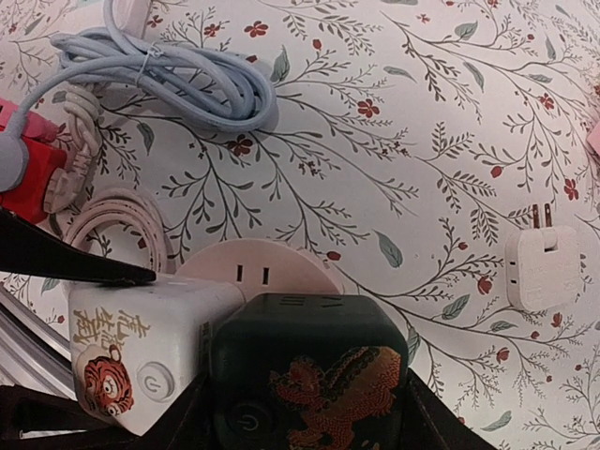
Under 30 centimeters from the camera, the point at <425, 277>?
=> Yep.
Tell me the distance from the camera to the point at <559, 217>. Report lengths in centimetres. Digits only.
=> 19.2
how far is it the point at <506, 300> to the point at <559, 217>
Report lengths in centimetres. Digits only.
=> 8.0
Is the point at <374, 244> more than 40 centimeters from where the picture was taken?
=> Nope.
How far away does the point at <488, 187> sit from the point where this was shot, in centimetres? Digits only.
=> 19.5
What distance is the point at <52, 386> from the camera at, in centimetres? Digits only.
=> 19.0
